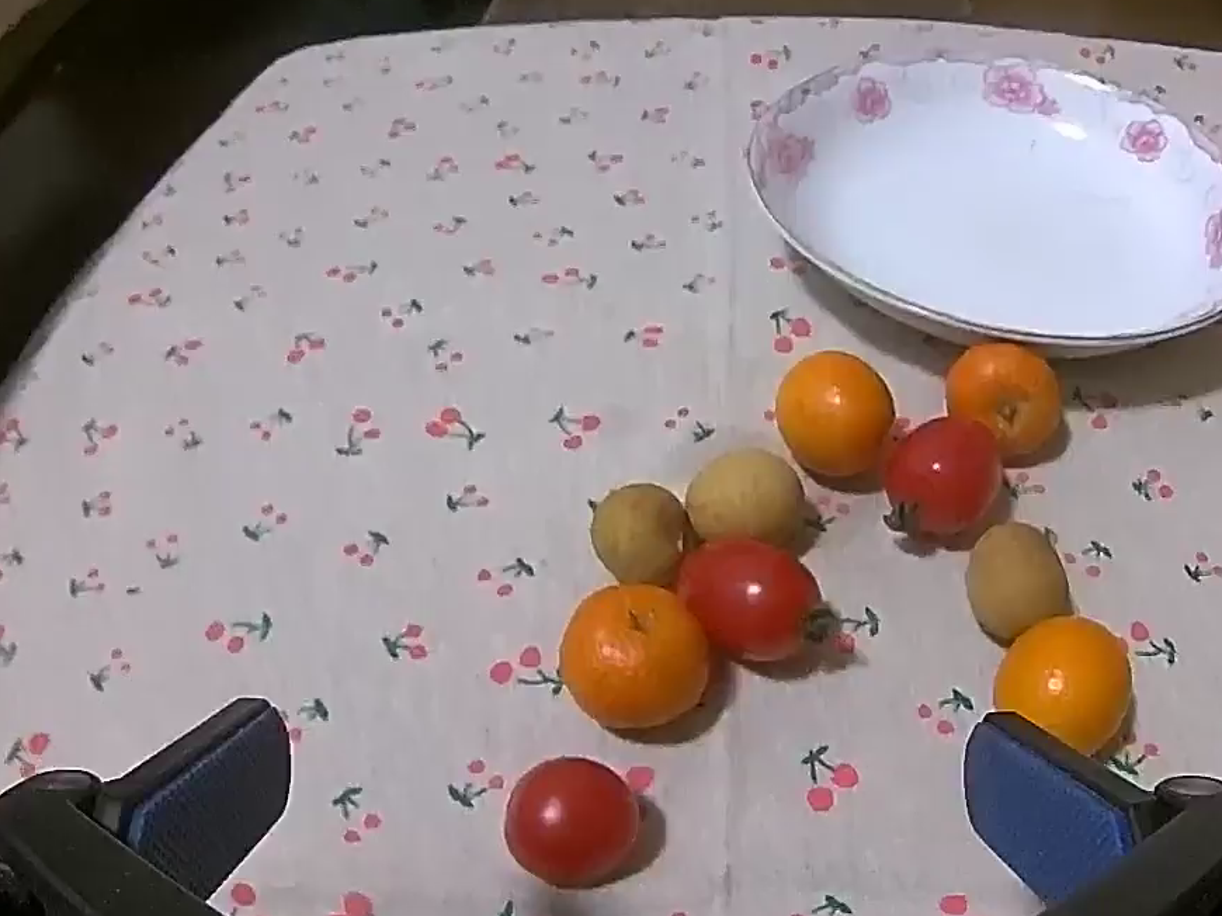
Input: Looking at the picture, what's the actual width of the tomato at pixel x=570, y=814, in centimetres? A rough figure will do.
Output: 3 centimetres
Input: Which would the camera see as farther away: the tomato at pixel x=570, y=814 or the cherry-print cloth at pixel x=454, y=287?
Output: The cherry-print cloth
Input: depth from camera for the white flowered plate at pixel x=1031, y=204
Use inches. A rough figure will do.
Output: 15 inches
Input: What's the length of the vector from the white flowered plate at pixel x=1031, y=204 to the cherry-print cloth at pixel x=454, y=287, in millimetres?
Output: 218 millimetres
